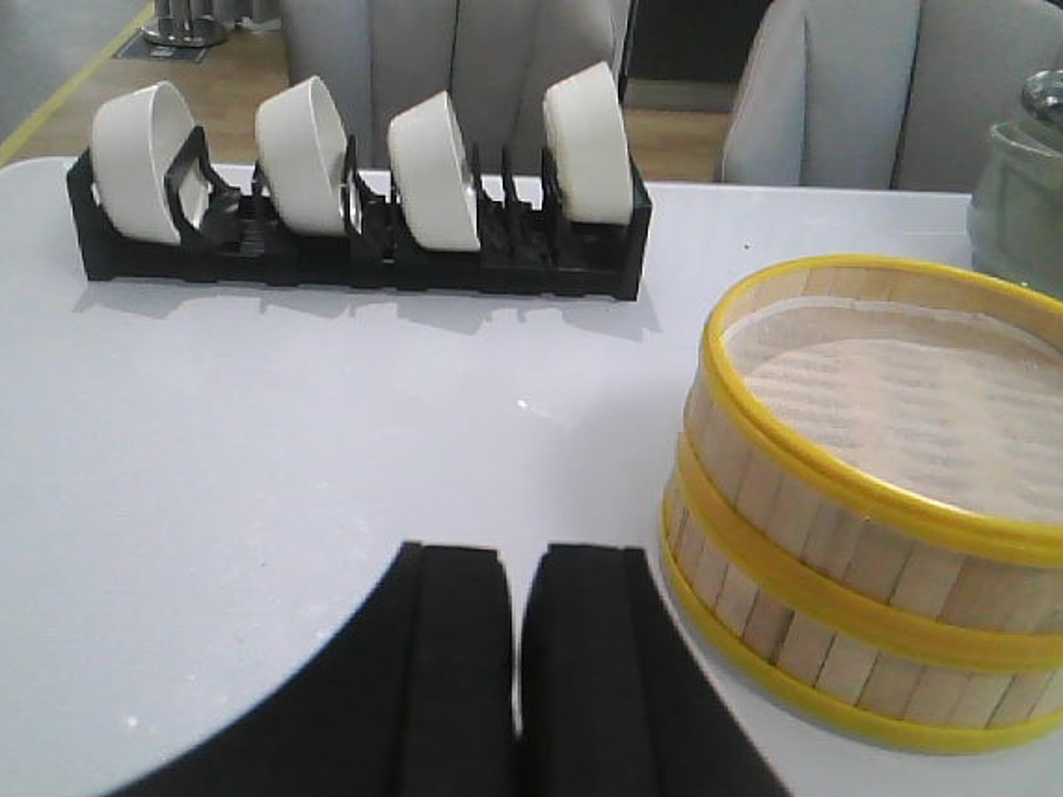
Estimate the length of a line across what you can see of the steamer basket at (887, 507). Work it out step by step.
Actual span ≈ 24.6 cm
Edge pixels: (888, 259), (888, 740)
Span in pixels = 740 − 259 = 481 px
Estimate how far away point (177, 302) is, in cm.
64.3
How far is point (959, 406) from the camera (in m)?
0.447
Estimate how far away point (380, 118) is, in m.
1.460
